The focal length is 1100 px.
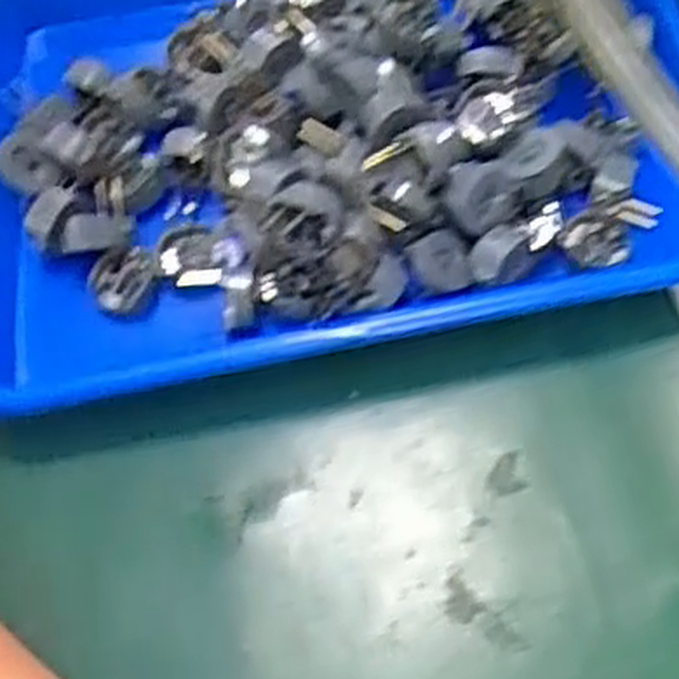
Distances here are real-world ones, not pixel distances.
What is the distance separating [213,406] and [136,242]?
0.08 m

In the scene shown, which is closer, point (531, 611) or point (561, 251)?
point (531, 611)

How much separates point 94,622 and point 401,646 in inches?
4.37

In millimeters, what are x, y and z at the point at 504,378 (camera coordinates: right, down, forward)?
(66, 16, 437)

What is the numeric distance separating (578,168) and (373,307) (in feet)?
0.34

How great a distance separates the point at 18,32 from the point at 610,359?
0.36 m

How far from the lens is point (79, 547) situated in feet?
1.39

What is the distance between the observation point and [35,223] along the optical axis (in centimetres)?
47.8

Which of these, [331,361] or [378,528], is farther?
[331,361]

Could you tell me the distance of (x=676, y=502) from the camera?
400 mm

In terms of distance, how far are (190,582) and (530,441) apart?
13.6cm

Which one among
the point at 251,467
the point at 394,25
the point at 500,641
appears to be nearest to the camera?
the point at 500,641

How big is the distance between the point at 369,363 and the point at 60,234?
14.2 cm

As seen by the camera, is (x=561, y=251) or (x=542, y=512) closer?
(x=542, y=512)

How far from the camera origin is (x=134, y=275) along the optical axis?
46.5 centimetres

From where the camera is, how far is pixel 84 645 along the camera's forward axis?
1.332ft

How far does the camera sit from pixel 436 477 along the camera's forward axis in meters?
0.42

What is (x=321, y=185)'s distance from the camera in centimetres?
42.2

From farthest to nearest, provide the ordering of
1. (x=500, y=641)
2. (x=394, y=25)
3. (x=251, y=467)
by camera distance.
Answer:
(x=394, y=25)
(x=251, y=467)
(x=500, y=641)

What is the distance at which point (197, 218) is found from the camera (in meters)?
0.48

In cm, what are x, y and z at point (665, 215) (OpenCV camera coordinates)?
(13.9, -5.3, 45.5)

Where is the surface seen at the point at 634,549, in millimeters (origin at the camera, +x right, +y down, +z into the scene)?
(107, 76, 395)

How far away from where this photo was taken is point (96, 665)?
0.40m
